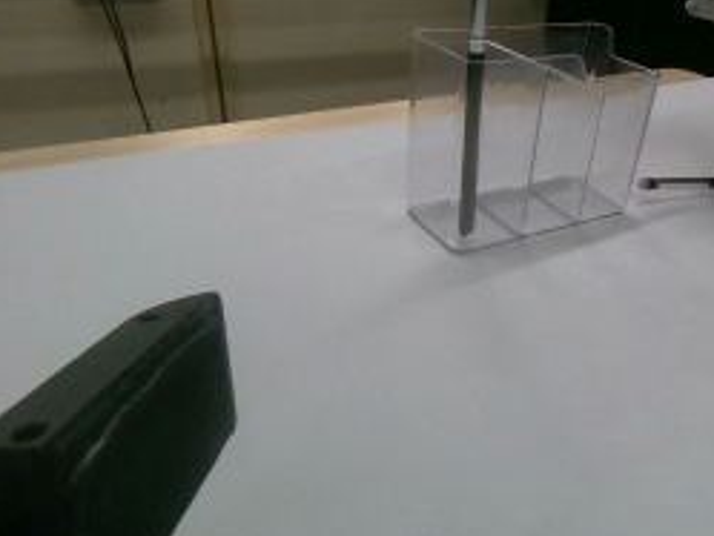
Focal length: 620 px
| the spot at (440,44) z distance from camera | 0.321 m |
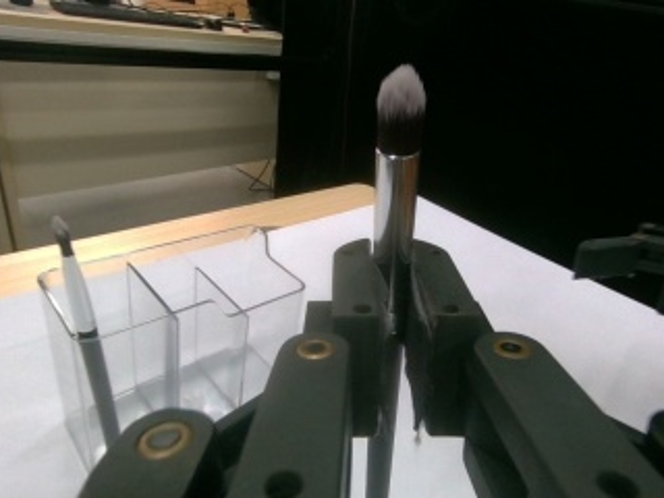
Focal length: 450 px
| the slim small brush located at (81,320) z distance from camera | 0.184 m |
